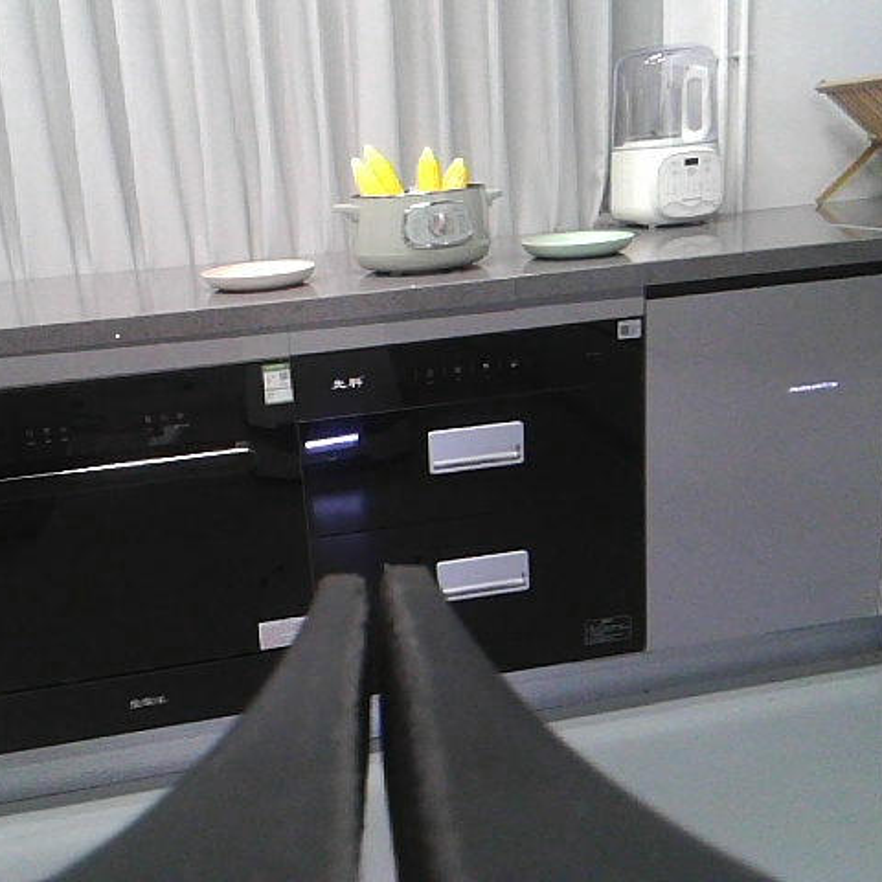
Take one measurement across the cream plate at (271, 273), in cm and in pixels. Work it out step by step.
Real size ≈ 17.3 cm
Opposite edges: (209, 281), (313, 269)
Apparent size = √((313 − 209)² + (281 − 269)²) = 105 px
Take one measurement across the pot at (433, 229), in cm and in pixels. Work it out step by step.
Real size ≈ 22.3 cm
Opposite edges: (355, 238), (486, 224)
Apparent size = √((486 − 355)² + (238 − 224)²) = 132 px
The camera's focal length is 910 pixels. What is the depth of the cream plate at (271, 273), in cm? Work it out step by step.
Distance = focal length × real size / apparent size = 910 × 17.3 / 105 = 149.9 cm
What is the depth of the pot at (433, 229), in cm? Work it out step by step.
Distance = focal length × real size / apparent size = 910 × 22.3 / 132 = 153.7 cm
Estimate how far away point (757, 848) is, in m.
1.319
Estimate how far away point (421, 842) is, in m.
0.072
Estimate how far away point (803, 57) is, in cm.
205.7
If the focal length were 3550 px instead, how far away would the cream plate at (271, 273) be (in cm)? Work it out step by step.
Distance = focal length × real size / apparent size = 3550 × 17.3 / 105 = 584.9 cm
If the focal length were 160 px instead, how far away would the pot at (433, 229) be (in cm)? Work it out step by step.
Distance = focal length × real size / apparent size = 160 × 22.3 / 132 = 27.0 cm
